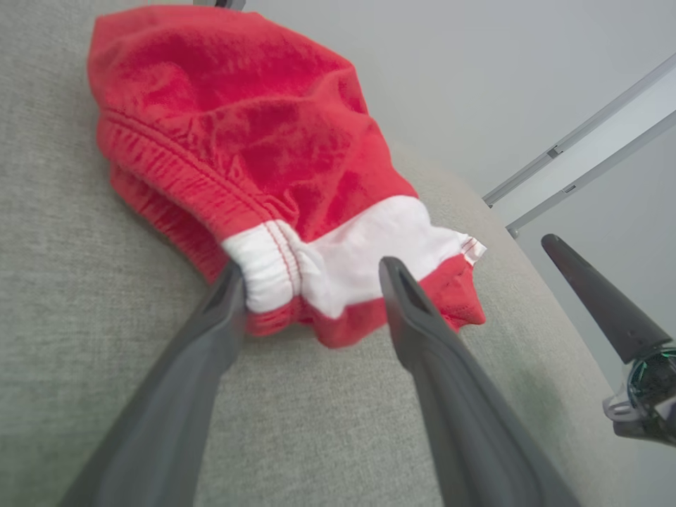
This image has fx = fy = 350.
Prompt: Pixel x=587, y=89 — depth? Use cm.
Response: 87.7 cm

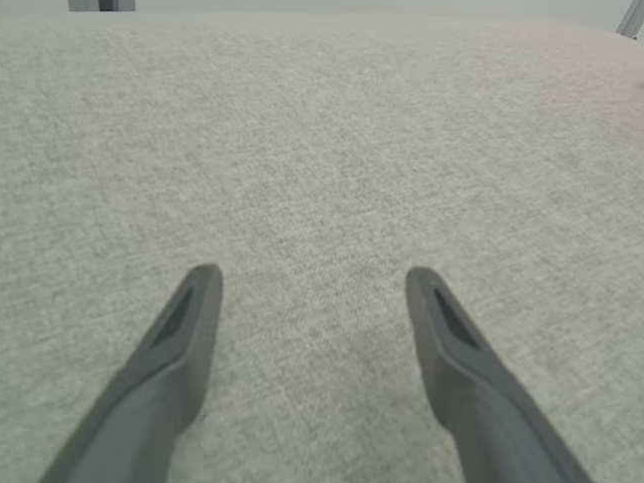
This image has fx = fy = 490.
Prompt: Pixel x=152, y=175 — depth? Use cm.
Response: 14.4 cm

